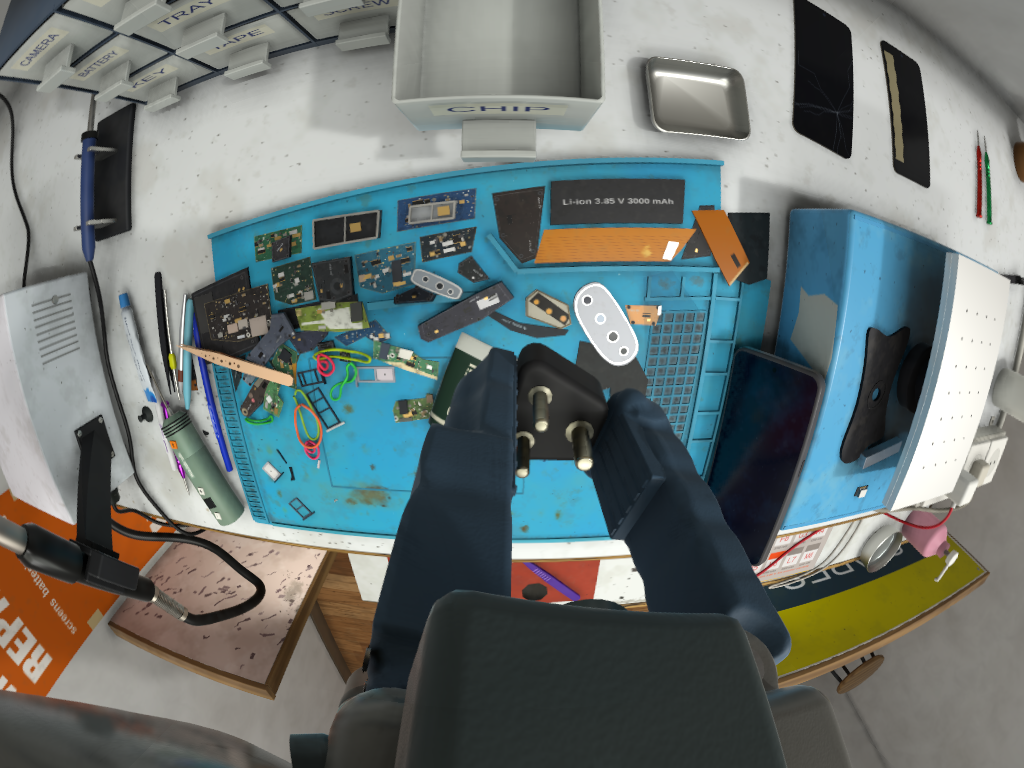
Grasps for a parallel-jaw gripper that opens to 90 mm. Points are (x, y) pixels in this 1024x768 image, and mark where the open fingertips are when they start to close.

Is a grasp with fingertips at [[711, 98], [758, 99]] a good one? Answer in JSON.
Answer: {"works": true}

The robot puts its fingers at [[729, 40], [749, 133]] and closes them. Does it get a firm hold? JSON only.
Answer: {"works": false, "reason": "slips"}

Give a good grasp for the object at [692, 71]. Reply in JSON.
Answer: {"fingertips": [[687, 54], [699, 147]]}

